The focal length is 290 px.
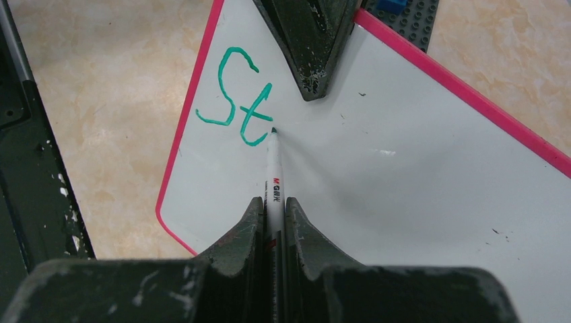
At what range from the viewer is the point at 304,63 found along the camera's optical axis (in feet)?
0.481

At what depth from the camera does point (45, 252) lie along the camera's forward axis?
323mm

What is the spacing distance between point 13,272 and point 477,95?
45.0 centimetres

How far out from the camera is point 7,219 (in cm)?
32.1

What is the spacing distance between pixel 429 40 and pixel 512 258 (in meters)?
0.314

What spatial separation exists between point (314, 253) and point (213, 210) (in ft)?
0.650

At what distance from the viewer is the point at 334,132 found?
16.9 cm

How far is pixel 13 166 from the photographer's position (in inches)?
13.11

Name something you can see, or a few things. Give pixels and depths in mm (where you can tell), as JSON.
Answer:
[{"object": "blue block", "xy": [390, 6]}, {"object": "slim white marker pen", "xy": [274, 169], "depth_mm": 150}, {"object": "dark-grey studded plate", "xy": [420, 23], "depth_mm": 379}]

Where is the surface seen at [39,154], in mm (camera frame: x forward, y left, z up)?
(338, 290, 11)

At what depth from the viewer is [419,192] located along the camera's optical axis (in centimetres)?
16.2

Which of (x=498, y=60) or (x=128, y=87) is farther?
(x=498, y=60)

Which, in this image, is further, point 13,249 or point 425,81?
point 13,249

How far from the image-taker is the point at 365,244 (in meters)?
0.197

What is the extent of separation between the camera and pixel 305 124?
0.578 feet

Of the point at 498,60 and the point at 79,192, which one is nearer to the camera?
the point at 79,192

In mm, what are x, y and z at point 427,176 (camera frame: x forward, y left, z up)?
(156, -76, -7)

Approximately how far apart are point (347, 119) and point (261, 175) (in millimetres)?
80
